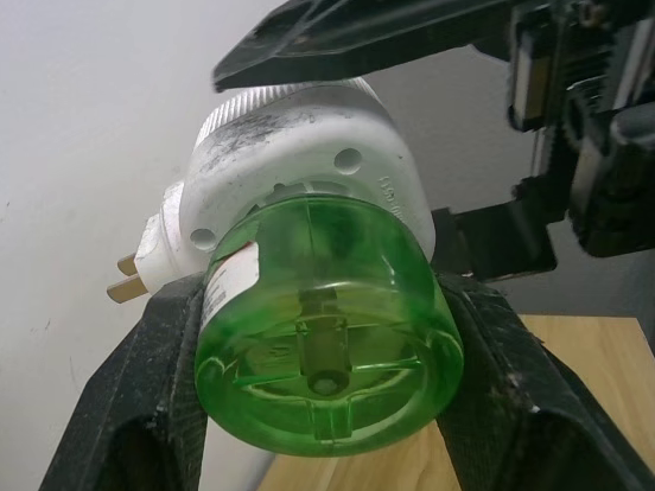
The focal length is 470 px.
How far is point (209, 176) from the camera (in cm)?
8.9
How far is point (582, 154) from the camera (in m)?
0.103
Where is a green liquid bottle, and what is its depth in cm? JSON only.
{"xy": [329, 355], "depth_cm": 6.7}
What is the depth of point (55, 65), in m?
0.235
